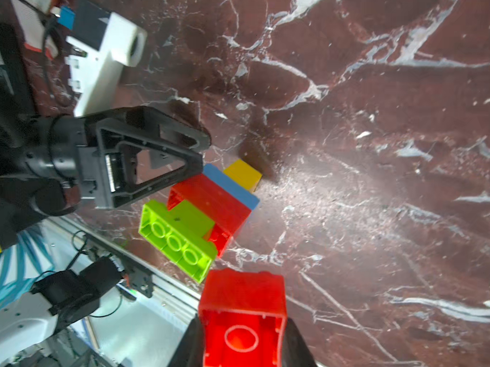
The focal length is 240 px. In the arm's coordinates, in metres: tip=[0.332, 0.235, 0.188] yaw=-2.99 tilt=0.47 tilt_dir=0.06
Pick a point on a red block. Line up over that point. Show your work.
Red block: pixel (242, 307)
Going straight down, the gripper lands at: (242, 329)
Error right in the image ≈ 0.001 m
Error up in the image ≈ 0.015 m
Image right, in the arm's axes = (cos(yaw), sin(yaw)) = (cos(-2.99), sin(-2.99)) = (-0.989, -0.151)
Image up, in the arm's axes = (-sin(yaw), cos(yaw)) = (0.151, -0.989)
Move = error right × image right + error up × image up = 0.001 × (-0.989, -0.151) + 0.015 × (0.151, -0.989) = (0.001, -0.015) m
Goal = tip + move = (0.332, 0.235) + (0.001, -0.015) = (0.333, 0.220) m
Distance to move = √(0.001² + (-0.015)²) = 0.015 m
Lined up before moving (within 0.02 m)? 0.015 < 0.02, so yes
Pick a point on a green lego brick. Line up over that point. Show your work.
Green lego brick: pixel (175, 228)
Going straight down, the gripper lands at: (242, 329)
Error right in the image ≈ -0.079 m
Error up in the image ≈ -0.009 m, after correcting for the viewing angle (in raw pixels, the point is above the landing spot)
Image right, in the arm's axes = (cos(yaw), sin(yaw)) = (cos(-2.99), sin(-2.99)) = (-0.989, -0.151)
Image up, in the arm's axes = (-sin(yaw), cos(yaw)) = (0.151, -0.989)
Move = error right × image right + error up × image up = -0.079 × (-0.989, -0.151) + (-0.009) × (0.151, -0.989) = (0.077, 0.021) m
Goal = tip + move = (0.332, 0.235) + (0.077, 0.021) = (0.409, 0.256) m
Distance to move = √(0.077² + 0.021²) = 0.080 m
Lined up before moving (within 0.02 m)? 0.080 ≥ 0.02, so no
